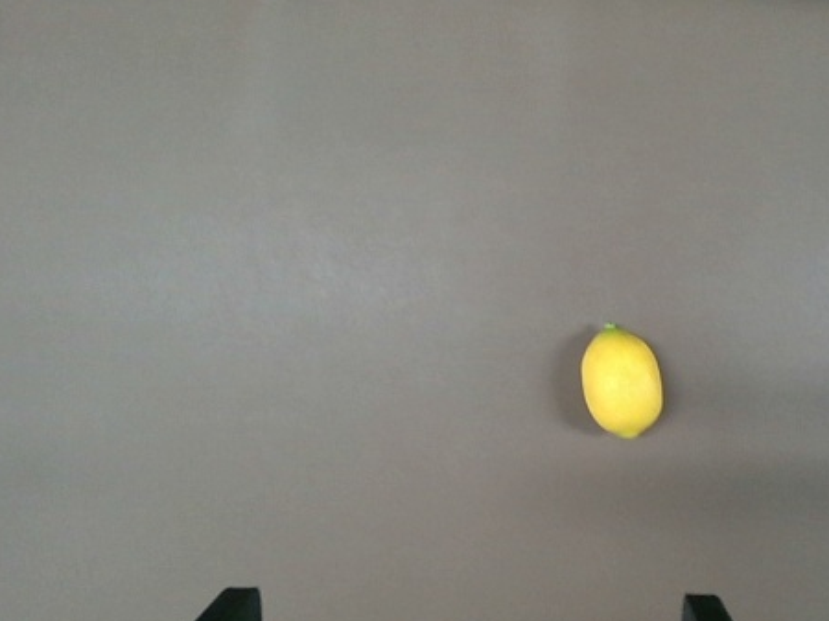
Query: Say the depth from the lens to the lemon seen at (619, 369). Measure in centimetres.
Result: about 55.7 centimetres
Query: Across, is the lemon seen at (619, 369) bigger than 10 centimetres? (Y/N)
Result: N
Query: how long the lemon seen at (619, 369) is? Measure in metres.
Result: about 0.085 metres
